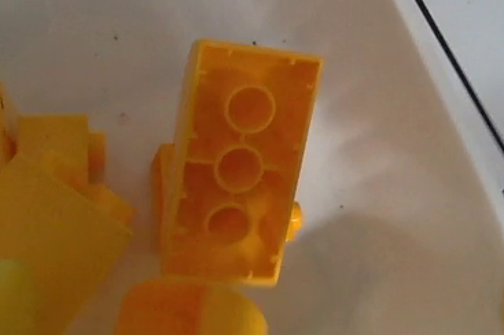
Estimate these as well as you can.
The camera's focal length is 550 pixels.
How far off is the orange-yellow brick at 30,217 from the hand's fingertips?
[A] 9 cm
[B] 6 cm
B
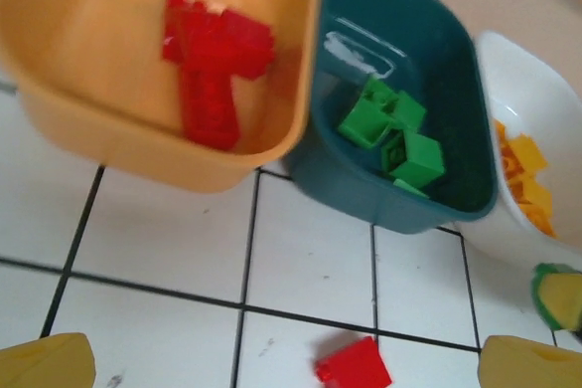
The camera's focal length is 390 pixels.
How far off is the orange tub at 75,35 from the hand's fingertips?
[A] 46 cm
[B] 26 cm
B
